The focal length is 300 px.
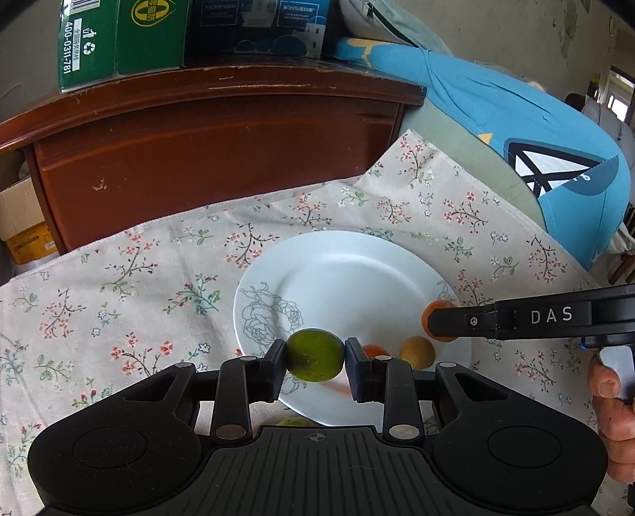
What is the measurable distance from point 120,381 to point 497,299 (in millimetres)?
377

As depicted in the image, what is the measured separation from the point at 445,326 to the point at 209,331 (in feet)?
0.557

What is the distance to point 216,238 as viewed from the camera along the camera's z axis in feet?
0.911

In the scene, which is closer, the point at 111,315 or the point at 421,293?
the point at 111,315

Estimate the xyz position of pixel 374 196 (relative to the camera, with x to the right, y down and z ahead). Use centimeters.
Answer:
(7.4, -10.3, 37.9)

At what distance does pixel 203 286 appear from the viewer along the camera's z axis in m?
0.247

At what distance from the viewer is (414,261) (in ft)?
0.971

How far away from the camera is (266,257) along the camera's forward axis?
265mm

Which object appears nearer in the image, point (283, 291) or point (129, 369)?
point (129, 369)

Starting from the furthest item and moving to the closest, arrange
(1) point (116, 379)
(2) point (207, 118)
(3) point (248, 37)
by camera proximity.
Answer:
1. (3) point (248, 37)
2. (2) point (207, 118)
3. (1) point (116, 379)

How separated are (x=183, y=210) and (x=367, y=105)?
251 mm

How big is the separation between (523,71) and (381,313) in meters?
1.412

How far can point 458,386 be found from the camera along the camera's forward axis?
0.077m

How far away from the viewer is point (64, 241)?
22.7 centimetres

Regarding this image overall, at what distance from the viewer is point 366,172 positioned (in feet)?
1.303

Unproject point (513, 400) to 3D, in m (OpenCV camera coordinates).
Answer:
(0.052, 0.034, 0.061)

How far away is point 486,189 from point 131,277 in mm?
385

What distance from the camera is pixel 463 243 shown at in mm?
343

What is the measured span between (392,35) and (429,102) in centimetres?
14.3

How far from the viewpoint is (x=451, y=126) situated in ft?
1.048

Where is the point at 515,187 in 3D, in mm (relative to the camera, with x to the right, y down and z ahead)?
(223, -99, 270)

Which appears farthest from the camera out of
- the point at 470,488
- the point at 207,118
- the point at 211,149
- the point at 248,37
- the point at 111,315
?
the point at 248,37

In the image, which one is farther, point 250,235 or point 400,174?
point 400,174
